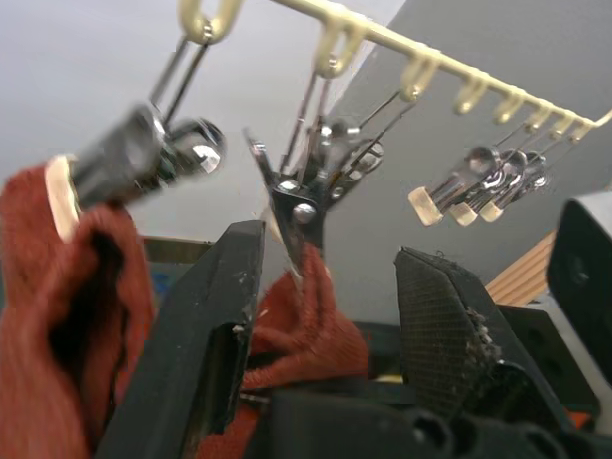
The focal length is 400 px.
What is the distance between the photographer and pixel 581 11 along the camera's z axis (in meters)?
0.622

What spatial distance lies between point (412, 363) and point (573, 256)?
6.2cm

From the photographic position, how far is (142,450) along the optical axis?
0.046 meters

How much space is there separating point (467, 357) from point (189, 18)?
0.432 feet

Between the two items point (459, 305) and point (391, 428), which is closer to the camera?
point (391, 428)

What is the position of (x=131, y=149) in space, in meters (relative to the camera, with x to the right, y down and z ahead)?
(-0.053, -0.024, 0.118)

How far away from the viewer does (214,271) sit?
0.250 feet

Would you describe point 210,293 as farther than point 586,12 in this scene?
No

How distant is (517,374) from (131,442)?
0.059 m

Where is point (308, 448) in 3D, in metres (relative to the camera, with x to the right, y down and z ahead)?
(0.000, 0.024, 0.042)

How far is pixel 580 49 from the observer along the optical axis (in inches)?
26.25

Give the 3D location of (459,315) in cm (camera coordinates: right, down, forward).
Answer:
(3.0, 1.7, 7.6)

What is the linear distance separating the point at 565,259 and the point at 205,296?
0.353 feet

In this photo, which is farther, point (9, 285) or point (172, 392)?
point (9, 285)

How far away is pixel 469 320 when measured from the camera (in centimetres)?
7.4

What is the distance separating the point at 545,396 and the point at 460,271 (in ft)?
0.103

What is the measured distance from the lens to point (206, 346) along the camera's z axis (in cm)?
6.0

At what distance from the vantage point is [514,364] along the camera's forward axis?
0.212 ft

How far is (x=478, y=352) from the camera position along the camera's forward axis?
0.225 feet

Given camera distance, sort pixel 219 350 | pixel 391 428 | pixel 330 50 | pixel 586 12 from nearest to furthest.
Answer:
pixel 391 428, pixel 219 350, pixel 330 50, pixel 586 12

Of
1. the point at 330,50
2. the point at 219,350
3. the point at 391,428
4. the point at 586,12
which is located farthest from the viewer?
the point at 586,12

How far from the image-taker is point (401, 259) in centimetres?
11.0

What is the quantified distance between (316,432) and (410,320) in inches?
2.30
